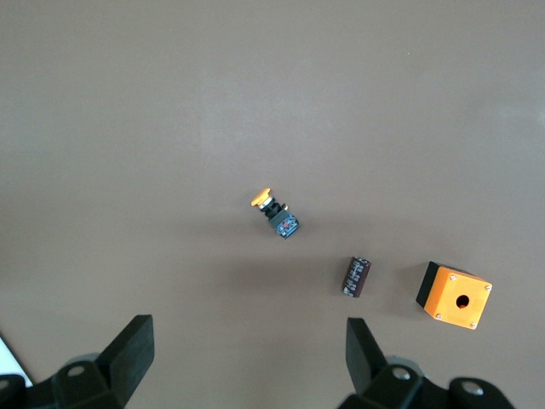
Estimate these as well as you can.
If the small dark component at <356, 278> were pushed to the right in the image, would it end up nearer the photo's centre?
no
In an unaltered print of this photo, which half, left or right, should you tell a friend to check for the orange box at <453, 296>?
right
For someone facing the lens head-on, which arm, left or right, could reach the small dark component at <356, 278> without crossing their body?
left
